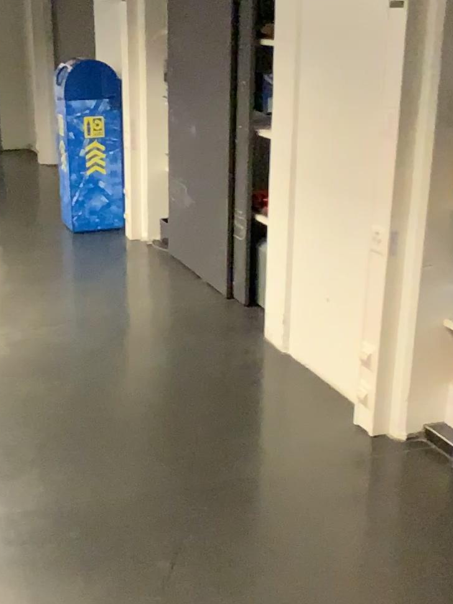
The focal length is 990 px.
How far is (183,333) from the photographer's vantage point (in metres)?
4.62

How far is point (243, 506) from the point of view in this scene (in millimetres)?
3039

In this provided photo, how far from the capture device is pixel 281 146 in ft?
13.7

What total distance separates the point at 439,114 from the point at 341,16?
0.67 m

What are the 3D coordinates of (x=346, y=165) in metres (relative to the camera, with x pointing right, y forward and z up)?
(0.44, 3.77, 0.50)

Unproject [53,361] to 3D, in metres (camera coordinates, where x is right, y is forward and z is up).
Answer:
(-0.74, 4.21, -0.25)

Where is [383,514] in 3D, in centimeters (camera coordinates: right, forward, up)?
(48, 300, -65)

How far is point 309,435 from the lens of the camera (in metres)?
3.55

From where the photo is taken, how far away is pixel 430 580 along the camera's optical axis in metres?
2.65

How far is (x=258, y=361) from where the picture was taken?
14.1 ft

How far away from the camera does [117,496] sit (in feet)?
10.1

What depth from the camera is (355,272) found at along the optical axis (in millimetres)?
3761

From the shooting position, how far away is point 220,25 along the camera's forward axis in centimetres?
496
